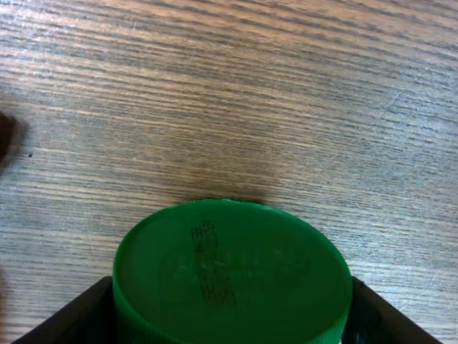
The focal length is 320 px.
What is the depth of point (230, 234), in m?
0.100
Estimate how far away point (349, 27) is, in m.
0.101
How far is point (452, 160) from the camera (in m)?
0.124
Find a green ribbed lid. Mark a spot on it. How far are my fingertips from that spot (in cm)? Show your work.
Where the fingertips would meet: at (230, 292), depth ≈ 9.5 cm
Green ribbed lid: at (232, 277), depth ≈ 8.5 cm
Forward = object depth − fingertip depth = 8.5 − 9.5 = -1.0 cm
Right of the fingertips ≈ 0.1 cm
Down from the fingertips ≈ -0.8 cm
Straight-line distance = √(forward² + right² + down²) = √((-1.0)² + 0.1² + (-0.8)²) = 1.3 cm
